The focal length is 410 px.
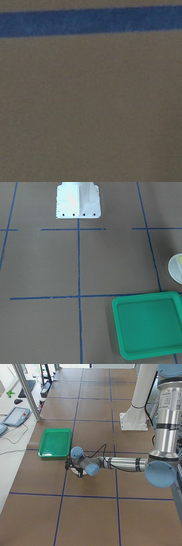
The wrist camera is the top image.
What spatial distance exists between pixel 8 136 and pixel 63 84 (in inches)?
1.15

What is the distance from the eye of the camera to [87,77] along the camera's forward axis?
16.6 centimetres

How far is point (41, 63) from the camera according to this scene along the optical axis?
0.17 metres

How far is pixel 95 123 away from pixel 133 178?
0.087 ft

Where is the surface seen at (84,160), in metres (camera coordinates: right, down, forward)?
(-0.003, 0.027, 0.164)

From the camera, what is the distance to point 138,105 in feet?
0.53

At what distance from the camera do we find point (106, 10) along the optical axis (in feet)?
0.54

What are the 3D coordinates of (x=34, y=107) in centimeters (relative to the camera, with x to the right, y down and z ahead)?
(-2.1, 0.7, 16.8)

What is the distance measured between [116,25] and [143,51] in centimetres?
1.5

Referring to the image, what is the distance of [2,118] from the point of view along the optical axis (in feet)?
0.56

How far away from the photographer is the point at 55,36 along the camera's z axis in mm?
168

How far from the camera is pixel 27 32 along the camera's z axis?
6.68 inches

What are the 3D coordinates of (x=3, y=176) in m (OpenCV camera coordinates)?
(-0.033, 0.033, 0.167)

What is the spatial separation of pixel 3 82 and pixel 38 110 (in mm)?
17

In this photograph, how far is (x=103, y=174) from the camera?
0.531 feet

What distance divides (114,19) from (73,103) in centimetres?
3.7

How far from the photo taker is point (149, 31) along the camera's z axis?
16.2 centimetres
